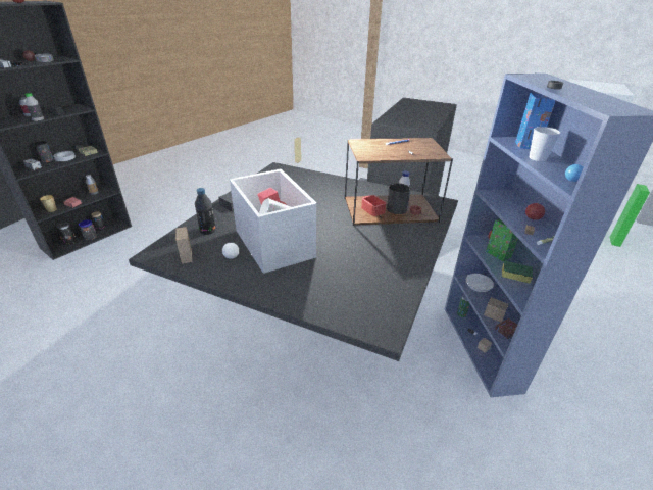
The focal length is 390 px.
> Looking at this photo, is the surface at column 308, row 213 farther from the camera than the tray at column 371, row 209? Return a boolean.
False
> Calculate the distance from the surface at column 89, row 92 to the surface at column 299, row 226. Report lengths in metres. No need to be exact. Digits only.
1.9
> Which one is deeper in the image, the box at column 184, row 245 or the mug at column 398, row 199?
mug
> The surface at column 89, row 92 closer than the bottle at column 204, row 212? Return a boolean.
False
